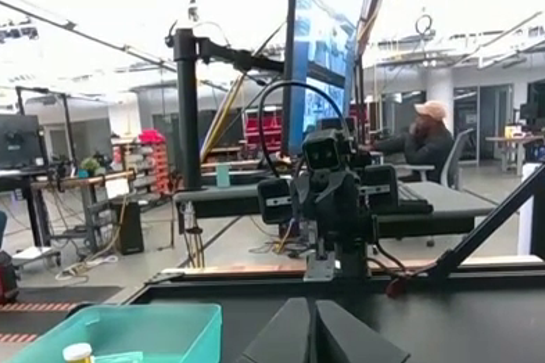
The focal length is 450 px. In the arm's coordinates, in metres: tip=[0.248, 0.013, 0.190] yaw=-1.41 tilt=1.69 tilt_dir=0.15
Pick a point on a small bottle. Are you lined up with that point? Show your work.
Small bottle: pixel (81, 362)
Going straight down, the gripper lands: below the picture
Error right in the picture ≈ -0.214 m
Error up in the picture ≈ 0.299 m
Picture right, in the arm's axes = (cos(yaw), sin(yaw)) = (cos(-1.41), sin(-1.41)) = (0.160, -0.987)
Picture up, in the arm's axes = (-sin(yaw), cos(yaw)) = (0.987, 0.160)
Move = error right × picture right + error up × picture up = -0.214 × (0.160, -0.987) + 0.299 × (0.987, 0.160) = (0.261, 0.259) m
Goal = tip + move = (0.248, 0.013) + (0.261, 0.259) = (0.509, 0.272) m
Length of the move = √(0.261² + 0.259²) = 0.368 m
Lined up (within 0.02 m)? 0.368 ≥ 0.02, so no
